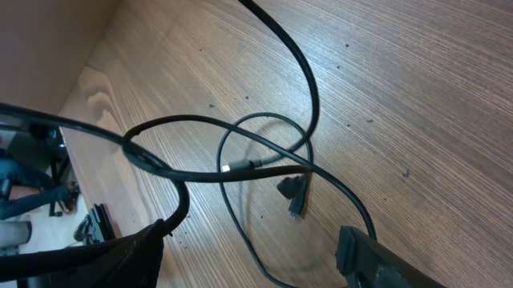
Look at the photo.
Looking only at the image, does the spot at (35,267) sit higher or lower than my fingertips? lower
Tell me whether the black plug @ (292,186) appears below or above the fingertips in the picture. above
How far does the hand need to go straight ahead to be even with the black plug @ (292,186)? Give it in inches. 8.4
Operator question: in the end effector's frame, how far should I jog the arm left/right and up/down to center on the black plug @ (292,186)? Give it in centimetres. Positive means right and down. [4.9, 12.1]
